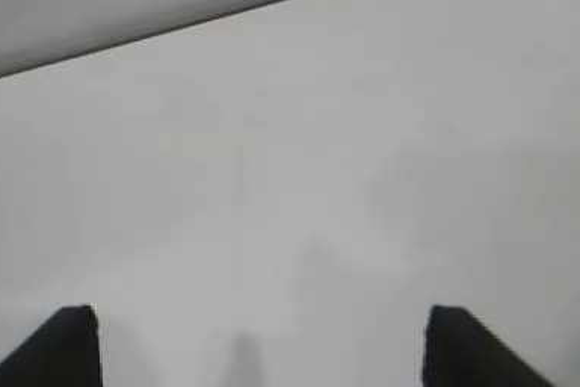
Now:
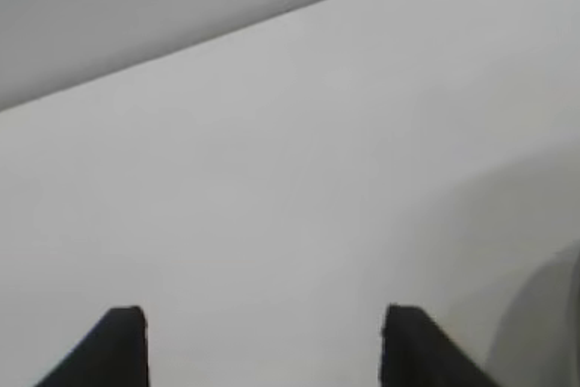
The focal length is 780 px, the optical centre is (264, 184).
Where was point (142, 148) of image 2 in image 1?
[98, 215]
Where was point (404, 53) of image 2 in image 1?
[467, 96]
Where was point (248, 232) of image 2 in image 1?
[244, 370]
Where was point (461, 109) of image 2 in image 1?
[536, 197]
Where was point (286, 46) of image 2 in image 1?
[309, 63]
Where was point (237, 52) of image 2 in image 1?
[241, 64]
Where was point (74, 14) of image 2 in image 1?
out of view
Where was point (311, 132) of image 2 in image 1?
[338, 212]
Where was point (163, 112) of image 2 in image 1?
[131, 156]
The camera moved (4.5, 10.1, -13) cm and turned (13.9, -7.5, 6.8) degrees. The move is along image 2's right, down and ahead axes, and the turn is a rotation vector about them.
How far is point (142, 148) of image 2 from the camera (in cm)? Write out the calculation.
Same point in image 1: (98, 215)
Lens distortion: small
Corrected for the turn = (98, 215) rotated by (-13.9, 7.5, -6.8) degrees = (214, 422)
Parallax in y = 422 - 148 = 274 px
Pixels from centre = 422 - 184 = 238 px
Depth = (focal length * move down - pixels from centre * move ahead) / parallax = (780 * 10.1 - 238 * (-13)) / 274 = (7878 - (-3094)) / 274 = 10972 / 274 = 40.0 cm
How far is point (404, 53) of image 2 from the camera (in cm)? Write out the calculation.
Same point in image 1: (467, 96)
Lens distortion: small
Corrected for the turn = (467, 96) rotated by (-13.9, 7.5, -6.8) degrees = (579, 255)
Parallax in y = 255 - 53 = 202 px
Pixels from centre = 255 - 184 = 71 px
Depth = (focal length * move down - pixels from centre * move ahead) / parallax = (780 * 10.1 - 71 * (-13)) / 202 = (7878 - (-923)) / 202 = 8801 / 202 = 43.6 cm
